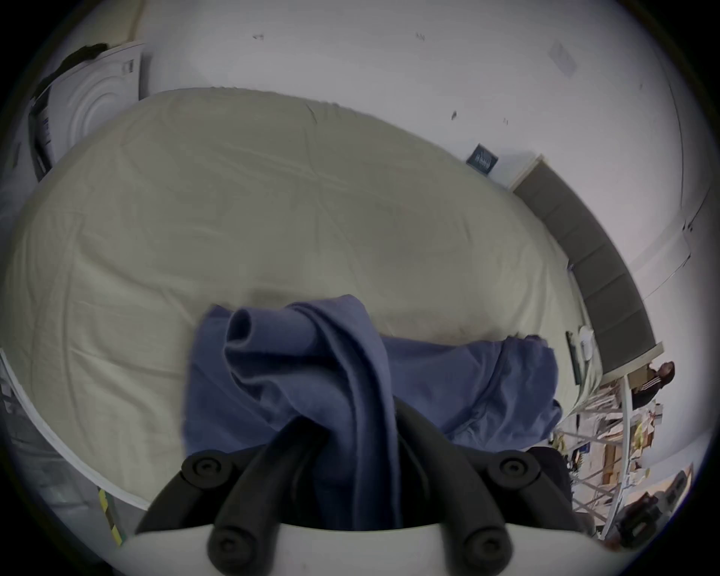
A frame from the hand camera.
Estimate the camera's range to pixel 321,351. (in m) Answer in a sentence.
Pixel 321,351 appears at a camera distance of 0.10m.
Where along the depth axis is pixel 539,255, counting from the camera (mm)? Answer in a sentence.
In this image, the depth of pixel 539,255 is roughly 560mm.
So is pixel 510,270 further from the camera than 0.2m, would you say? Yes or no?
yes
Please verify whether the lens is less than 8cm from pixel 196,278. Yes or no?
no
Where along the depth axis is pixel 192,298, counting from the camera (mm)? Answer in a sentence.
The estimated depth of pixel 192,298 from the camera is 152mm.
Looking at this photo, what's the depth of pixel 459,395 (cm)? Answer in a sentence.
Along the camera's viewing axis, pixel 459,395 is 18cm out.
